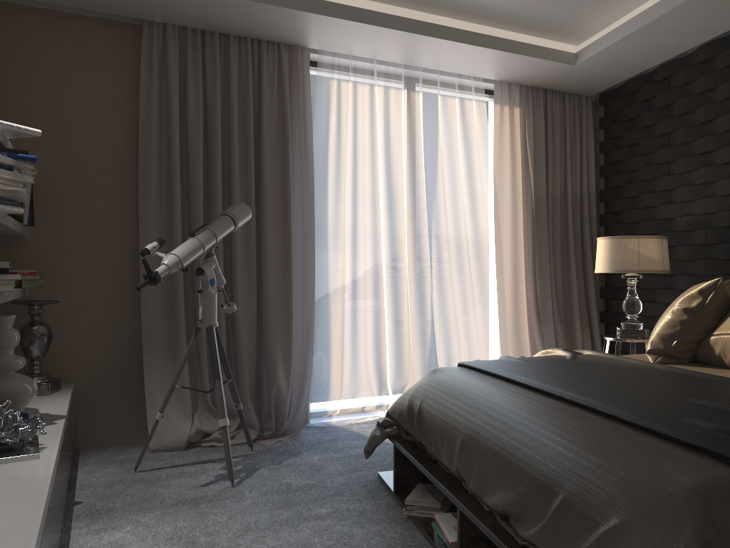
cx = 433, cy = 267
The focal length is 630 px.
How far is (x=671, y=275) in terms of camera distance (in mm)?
4439

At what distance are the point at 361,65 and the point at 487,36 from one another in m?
0.89

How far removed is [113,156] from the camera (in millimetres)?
3681

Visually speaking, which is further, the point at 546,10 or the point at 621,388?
the point at 546,10

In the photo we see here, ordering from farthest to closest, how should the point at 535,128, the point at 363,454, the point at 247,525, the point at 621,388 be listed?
1. the point at 535,128
2. the point at 363,454
3. the point at 247,525
4. the point at 621,388

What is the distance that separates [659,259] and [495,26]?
190 centimetres

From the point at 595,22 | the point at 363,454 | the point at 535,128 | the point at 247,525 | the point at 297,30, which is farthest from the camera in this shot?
the point at 535,128

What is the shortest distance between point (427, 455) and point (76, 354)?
227 centimetres

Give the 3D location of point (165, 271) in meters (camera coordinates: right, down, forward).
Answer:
(-1.26, 0.02, 2.95)

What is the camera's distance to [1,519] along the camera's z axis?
1587 millimetres

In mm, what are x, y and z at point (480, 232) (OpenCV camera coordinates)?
(354, -271, 4799)

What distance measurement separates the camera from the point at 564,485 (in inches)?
62.0

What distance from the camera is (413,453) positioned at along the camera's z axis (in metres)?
2.61

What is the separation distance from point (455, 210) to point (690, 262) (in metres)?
1.68

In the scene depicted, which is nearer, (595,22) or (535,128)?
(595,22)

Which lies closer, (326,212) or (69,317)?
(69,317)

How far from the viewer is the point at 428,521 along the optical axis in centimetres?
250

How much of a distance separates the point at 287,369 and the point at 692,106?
3144 mm

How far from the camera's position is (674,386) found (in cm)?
207

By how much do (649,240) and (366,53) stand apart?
87.5 inches

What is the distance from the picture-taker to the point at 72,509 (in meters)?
2.68

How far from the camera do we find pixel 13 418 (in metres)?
2.16

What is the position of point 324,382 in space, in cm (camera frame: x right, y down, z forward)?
(-74, 77, 421)
